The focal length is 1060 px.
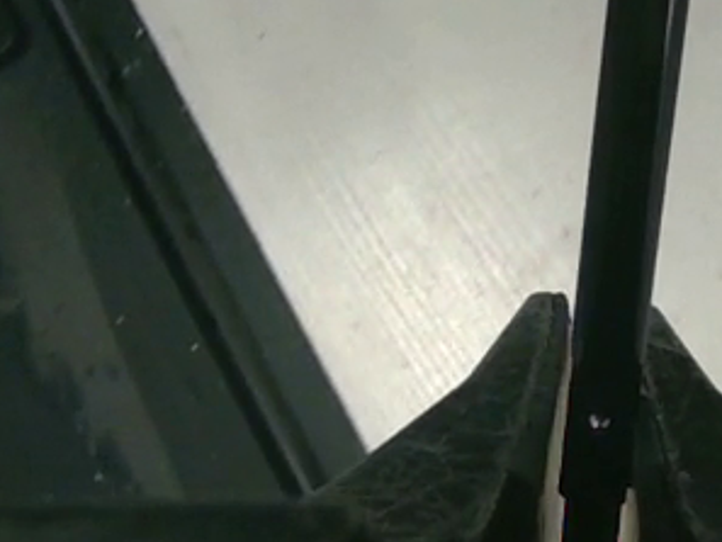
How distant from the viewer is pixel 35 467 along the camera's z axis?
0.463m

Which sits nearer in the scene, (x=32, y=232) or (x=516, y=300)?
(x=516, y=300)

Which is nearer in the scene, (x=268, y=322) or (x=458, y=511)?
(x=458, y=511)

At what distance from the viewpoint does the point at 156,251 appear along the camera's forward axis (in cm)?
45.4

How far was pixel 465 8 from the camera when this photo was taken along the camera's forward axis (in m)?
0.414

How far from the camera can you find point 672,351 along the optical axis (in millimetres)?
115

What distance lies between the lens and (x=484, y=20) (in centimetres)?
41.1

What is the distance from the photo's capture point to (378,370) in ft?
1.361

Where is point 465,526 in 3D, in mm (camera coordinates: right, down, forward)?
(7, 17, 73)

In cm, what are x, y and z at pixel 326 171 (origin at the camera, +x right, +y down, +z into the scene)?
(-1.2, -4.0, 43.1)

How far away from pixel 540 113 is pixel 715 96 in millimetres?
67

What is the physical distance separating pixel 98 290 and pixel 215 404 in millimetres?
70

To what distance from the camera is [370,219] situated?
1.384 feet

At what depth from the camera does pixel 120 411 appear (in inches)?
17.79

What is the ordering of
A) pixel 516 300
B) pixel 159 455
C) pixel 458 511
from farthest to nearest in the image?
pixel 159 455 → pixel 516 300 → pixel 458 511

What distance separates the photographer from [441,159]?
41.3cm

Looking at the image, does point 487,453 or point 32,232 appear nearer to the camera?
point 487,453

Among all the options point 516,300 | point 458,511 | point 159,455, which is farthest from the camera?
point 159,455

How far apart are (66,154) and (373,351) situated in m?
0.158

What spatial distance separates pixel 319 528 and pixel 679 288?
0.355 meters

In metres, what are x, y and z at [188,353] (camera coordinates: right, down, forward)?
(-0.064, 0.031, 0.444)

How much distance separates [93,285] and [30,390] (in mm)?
48

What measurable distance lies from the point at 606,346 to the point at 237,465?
1.115 feet
